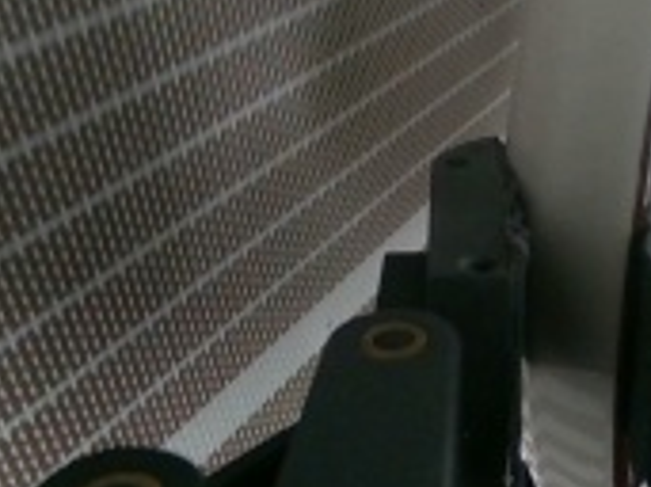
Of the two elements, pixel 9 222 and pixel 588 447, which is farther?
pixel 9 222

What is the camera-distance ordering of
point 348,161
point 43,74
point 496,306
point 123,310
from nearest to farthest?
point 496,306 < point 43,74 < point 123,310 < point 348,161

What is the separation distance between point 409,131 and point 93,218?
86mm

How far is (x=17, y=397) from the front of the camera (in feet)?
0.43

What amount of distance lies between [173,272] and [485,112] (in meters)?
0.11

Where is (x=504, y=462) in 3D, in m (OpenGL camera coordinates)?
(0.018, -0.022, -0.083)

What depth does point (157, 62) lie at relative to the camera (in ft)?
0.44

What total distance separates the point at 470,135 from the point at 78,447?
4.94 inches

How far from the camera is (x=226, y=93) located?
0.15m

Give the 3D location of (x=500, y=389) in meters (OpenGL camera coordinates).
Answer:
(0.017, -0.014, -0.081)

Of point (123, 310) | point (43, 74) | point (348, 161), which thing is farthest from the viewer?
point (348, 161)

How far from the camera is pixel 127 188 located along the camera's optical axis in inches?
5.37

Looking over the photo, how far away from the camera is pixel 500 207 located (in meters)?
0.09

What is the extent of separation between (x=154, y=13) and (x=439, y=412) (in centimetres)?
8.8

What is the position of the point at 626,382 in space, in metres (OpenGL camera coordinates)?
(0.033, -0.015, -0.087)

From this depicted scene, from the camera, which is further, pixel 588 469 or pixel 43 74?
pixel 43 74

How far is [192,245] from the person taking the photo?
0.495ft

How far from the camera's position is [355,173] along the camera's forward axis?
184mm

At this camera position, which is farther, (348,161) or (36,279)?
(348,161)

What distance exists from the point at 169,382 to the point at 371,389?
9.5cm

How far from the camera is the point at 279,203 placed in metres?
0.17

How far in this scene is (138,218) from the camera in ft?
0.46

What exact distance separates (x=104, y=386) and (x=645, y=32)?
104mm
